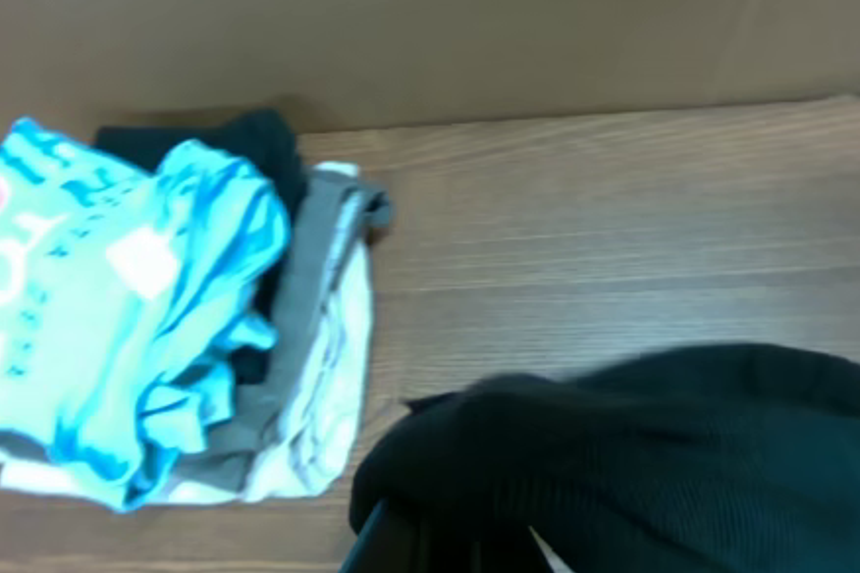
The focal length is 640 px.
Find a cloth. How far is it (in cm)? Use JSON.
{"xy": [87, 316], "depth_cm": 36.8}
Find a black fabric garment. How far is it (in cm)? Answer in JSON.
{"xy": [258, 138], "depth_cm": 46.2}
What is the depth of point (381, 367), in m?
0.524
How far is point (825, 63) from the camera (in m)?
0.531
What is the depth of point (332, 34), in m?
0.487
